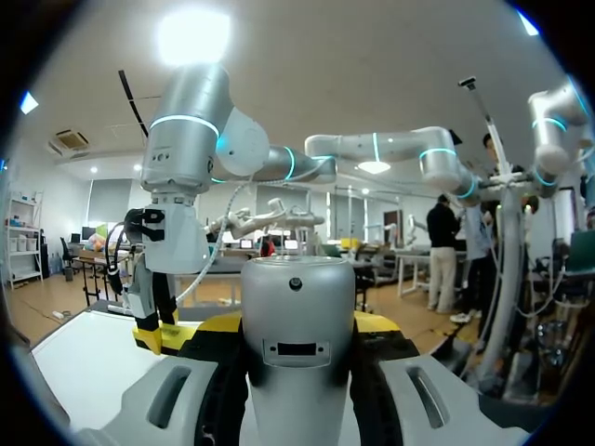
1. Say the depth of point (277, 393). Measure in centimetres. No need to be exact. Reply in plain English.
The camera is separated from point (277, 393) by 6 cm.
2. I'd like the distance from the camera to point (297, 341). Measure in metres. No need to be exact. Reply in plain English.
Point (297, 341) sits 0.07 m from the camera.
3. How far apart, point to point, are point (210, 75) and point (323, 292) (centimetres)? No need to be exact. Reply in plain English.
The 3D distance between point (210, 75) and point (323, 292) comes to 28 cm.
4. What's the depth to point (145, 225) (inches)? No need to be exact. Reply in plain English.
The z-distance from the camera to point (145, 225) is 6 in.
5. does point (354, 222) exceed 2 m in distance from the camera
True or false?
True
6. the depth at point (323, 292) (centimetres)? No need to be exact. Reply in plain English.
Seen from the camera, point (323, 292) lies at a depth of 7 cm.
